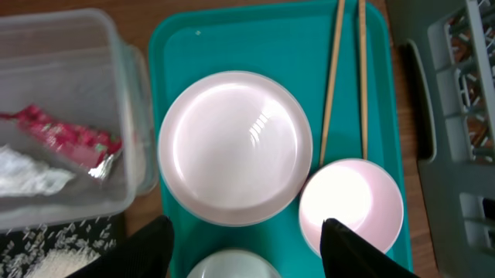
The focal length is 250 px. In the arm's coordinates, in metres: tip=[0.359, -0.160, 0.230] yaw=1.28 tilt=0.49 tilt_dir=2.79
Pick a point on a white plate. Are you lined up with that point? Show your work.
White plate: pixel (236, 141)
Going straight down, the gripper lands at: (241, 172)
Offset right in the image ≈ -0.008 m
Offset up in the image ≈ 0.039 m
Image right, in the arm's axes = (cos(yaw), sin(yaw)) = (cos(1.28), sin(1.28)) = (0.287, 0.958)
Image up, in the arm's axes = (-sin(yaw), cos(yaw)) = (-0.958, 0.287)
Move = offset right × image right + offset up × image up = -0.008 × (0.287, 0.958) + 0.039 × (-0.958, 0.287) = (-0.040, 0.004) m
Target = tip + move = (0.359, -0.160) + (-0.040, 0.004) = (0.319, -0.156) m
Distance to move = √((-0.040)² + 0.004²) = 0.040 m
Lined up (within 0.02 m)? 0.040 ≥ 0.02, so no
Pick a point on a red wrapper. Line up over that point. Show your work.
Red wrapper: pixel (88, 146)
Going straight down, the gripper lands at: (241, 172)
Offset right in the image ≈ -0.178 m
Offset up in the image ≈ 0.031 m
Image right, in the arm's axes = (cos(yaw), sin(yaw)) = (cos(1.28), sin(1.28)) = (0.287, 0.958)
Image up, in the arm's axes = (-sin(yaw), cos(yaw)) = (-0.958, 0.287)
Move = offset right × image right + offset up × image up = -0.178 × (0.287, 0.958) + 0.031 × (-0.958, 0.287) = (-0.081, -0.162) m
Target = tip + move = (0.359, -0.160) + (-0.081, -0.162) = (0.278, -0.322) m
Distance to move = √((-0.081)² + (-0.162)²) = 0.181 m
Lined up before moving (within 0.02 m)? 0.181 ≥ 0.02, so no
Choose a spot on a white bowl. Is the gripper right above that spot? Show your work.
White bowl: pixel (351, 193)
Going straight down, the gripper lands at: (241, 172)
Offset right in the image ≈ 0.140 m
Offset up in the image ≈ -0.024 m
Image right, in the arm's axes = (cos(yaw), sin(yaw)) = (cos(1.28), sin(1.28)) = (0.287, 0.958)
Image up, in the arm's axes = (-sin(yaw), cos(yaw)) = (-0.958, 0.287)
Move = offset right × image right + offset up × image up = 0.140 × (0.287, 0.958) + (-0.024) × (-0.958, 0.287) = (0.063, 0.127) m
Target = tip + move = (0.359, -0.160) + (0.063, 0.127) = (0.422, -0.033) m
Distance to move = √(0.063² + 0.127²) = 0.142 m
Lined up (within 0.02 m)? 0.142 ≥ 0.02, so no
